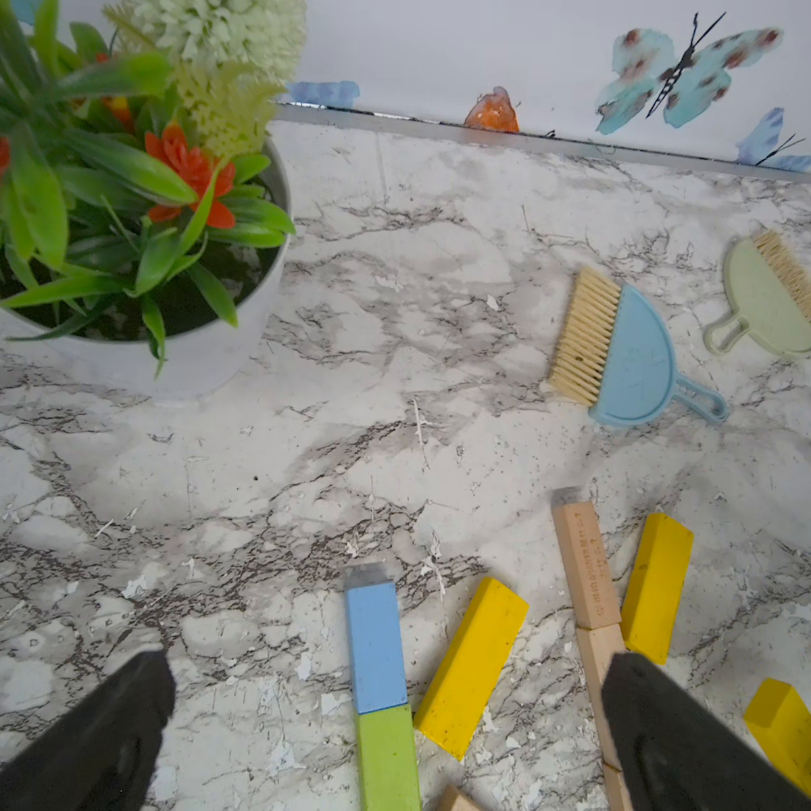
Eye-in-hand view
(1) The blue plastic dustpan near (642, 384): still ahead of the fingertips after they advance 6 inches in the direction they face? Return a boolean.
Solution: True
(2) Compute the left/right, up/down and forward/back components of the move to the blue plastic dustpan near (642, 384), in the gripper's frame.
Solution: Shift 20.8 centimeters to the right, 5.8 centimeters down and 27.5 centimeters forward.
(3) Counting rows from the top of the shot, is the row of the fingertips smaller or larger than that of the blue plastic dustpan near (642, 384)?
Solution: The row number is larger for the fingertips.
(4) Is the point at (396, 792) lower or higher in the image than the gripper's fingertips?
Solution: The point at (396, 792) is lower in the image.
